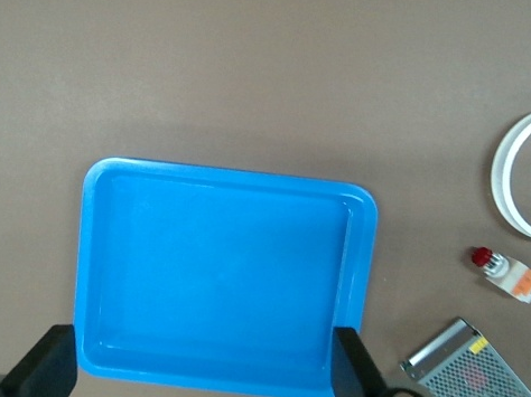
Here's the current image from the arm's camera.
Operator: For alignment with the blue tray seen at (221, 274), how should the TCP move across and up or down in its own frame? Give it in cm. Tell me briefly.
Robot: Go 0.2 centimetres to the left and 7.6 centimetres down.
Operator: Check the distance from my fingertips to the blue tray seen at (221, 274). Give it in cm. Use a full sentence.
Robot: The separation between the fingertips and the blue tray seen at (221, 274) measures 36.8 centimetres.
